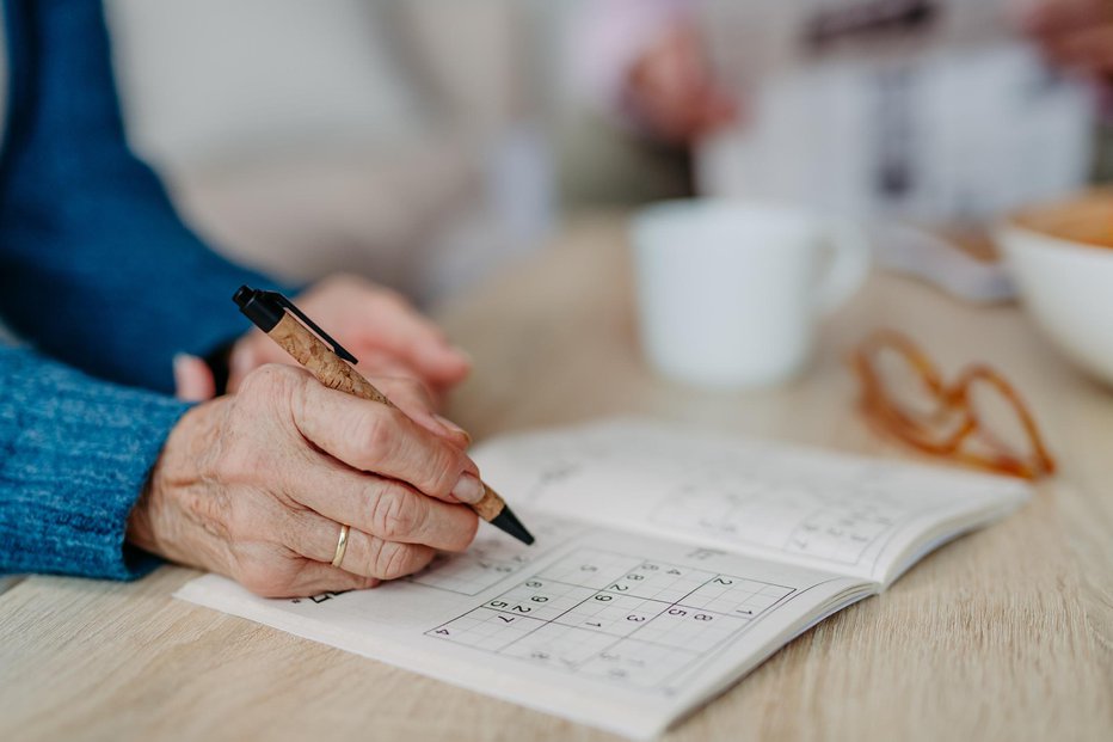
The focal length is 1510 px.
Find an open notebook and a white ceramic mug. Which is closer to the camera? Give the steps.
Open notebook: at (644, 570), depth ≈ 48.9 cm
White ceramic mug: at (738, 287), depth ≈ 68.8 cm
Comparison: 48.9 < 68.8
Answer: open notebook
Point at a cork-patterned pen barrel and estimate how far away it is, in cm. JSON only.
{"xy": [344, 376], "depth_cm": 46.4}
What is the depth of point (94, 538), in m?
0.488
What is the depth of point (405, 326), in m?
0.632
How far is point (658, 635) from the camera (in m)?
0.443
